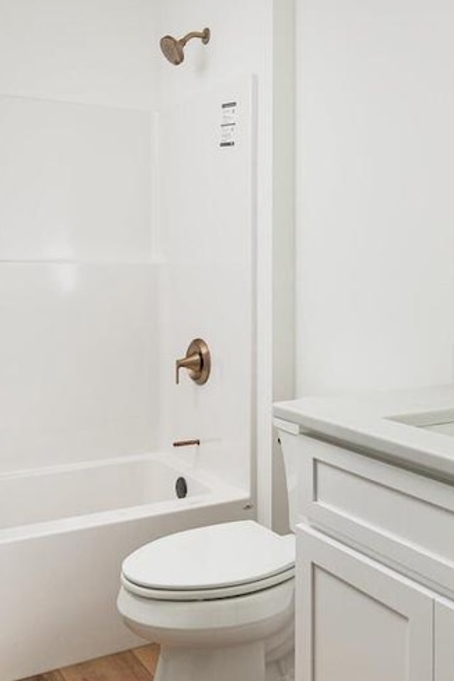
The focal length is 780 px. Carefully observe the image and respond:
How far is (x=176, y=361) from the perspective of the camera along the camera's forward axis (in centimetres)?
325

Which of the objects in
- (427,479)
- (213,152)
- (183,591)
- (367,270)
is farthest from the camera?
(213,152)

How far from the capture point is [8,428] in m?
3.09

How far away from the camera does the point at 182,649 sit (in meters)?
2.05

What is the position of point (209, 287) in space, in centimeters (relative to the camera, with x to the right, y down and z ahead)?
(-7, -21, 300)

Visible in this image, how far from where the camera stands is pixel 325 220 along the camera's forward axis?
8.24ft

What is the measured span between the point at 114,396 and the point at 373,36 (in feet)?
5.91

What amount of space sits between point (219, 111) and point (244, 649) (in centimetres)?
181

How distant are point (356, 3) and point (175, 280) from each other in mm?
1390

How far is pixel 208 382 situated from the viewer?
10.0ft

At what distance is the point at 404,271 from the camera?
2194 millimetres

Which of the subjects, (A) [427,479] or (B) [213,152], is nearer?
(A) [427,479]

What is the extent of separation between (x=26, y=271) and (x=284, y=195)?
1.11 m

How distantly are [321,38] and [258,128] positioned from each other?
1.24ft

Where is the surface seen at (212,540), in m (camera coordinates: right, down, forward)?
(-0.04, 0.55, 2.24)

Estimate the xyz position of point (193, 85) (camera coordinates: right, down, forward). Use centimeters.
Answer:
(-14, -103, 309)

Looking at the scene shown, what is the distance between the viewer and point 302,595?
170cm

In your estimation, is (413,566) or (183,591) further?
(183,591)

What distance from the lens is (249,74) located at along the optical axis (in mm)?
2688

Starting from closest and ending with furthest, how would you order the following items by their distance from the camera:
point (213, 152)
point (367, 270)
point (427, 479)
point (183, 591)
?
point (427, 479) → point (183, 591) → point (367, 270) → point (213, 152)

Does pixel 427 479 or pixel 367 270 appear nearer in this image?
pixel 427 479

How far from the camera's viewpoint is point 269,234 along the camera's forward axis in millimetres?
2666

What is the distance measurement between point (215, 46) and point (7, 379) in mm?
1521
